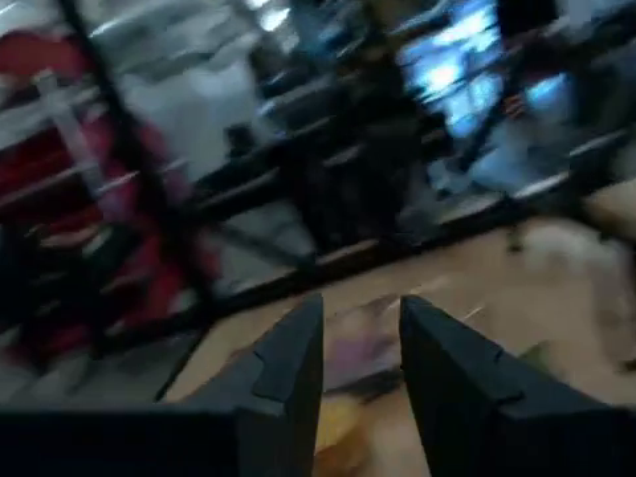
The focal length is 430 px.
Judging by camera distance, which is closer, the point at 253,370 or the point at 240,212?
the point at 253,370

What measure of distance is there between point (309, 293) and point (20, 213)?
223.9 centimetres

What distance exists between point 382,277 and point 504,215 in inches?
9.43

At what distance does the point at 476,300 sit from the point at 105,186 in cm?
225.8

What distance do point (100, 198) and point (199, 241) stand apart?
1.832m

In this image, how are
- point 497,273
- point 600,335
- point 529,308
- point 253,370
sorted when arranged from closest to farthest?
point 253,370, point 600,335, point 529,308, point 497,273

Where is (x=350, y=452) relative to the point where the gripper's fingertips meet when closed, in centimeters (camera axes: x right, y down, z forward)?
(1.5, 14.9, 22.5)

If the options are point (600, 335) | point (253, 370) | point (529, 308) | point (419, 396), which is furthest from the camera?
point (529, 308)

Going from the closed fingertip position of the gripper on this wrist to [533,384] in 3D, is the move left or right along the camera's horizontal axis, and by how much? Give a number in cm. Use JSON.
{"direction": "right", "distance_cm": 2.1}

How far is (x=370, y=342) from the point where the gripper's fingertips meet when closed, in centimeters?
34.9

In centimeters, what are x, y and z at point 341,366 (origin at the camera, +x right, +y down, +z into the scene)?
(2.2, 12.5, 41.7)

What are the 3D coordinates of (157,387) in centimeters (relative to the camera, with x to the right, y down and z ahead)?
(-23.4, 21.7, 62.0)

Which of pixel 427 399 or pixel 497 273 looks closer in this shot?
pixel 427 399

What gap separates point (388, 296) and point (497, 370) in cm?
51.5

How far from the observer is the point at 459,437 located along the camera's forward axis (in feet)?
0.226

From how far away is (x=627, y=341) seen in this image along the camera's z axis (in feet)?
1.184

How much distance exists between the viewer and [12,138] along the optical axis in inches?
90.58

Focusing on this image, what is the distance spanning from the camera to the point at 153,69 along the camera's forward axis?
3769mm

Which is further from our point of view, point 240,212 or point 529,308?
point 240,212

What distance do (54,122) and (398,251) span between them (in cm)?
226.6

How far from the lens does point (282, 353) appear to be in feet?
0.237

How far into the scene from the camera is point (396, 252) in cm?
74.9

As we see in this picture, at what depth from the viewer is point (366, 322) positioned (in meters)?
0.498

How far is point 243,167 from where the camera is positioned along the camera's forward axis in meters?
1.162

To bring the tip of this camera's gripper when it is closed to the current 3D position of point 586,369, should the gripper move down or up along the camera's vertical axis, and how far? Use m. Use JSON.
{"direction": "down", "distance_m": 0.088}

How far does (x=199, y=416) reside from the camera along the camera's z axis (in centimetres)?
3.4

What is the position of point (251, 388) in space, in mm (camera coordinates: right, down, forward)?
(-9, 21, 60)
